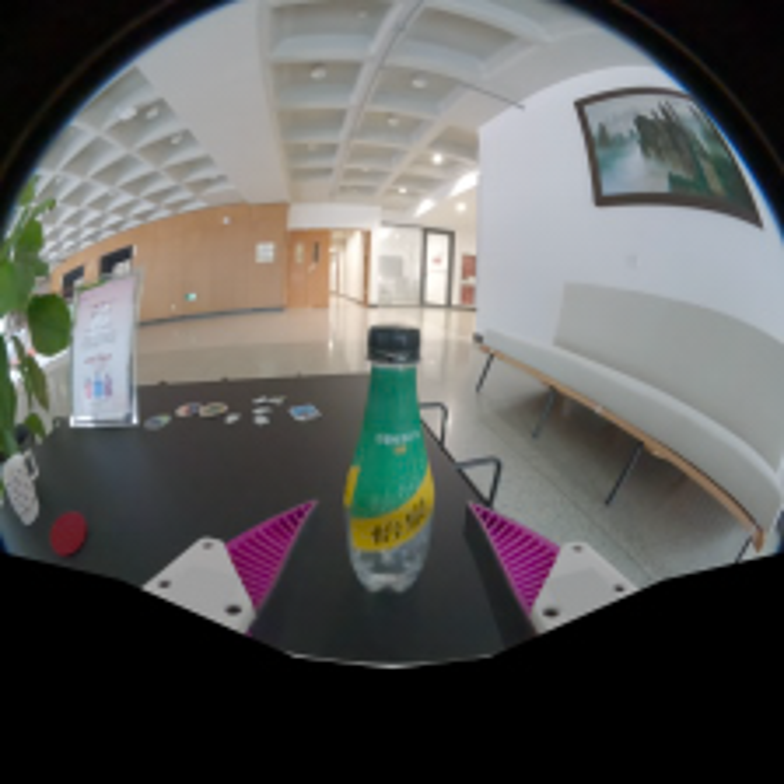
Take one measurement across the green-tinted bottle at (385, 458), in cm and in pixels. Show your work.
Actual span ≈ 4.3 cm
Opposite edges: (355, 458), (425, 458)
Apparent span = 425 − 355 = 70 px
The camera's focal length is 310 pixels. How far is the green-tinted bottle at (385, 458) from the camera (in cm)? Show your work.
Distance = focal length × actual span ÷ apparent span = 310 × 4.3 ÷ 70 = 19.0 cm
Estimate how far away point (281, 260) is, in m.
6.65
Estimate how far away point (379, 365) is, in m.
0.17
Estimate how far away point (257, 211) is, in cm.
603.6
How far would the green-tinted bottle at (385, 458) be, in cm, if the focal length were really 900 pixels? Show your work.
Distance = focal length × actual span ÷ apparent span = 900 × 4.3 ÷ 70 = 55.3 cm
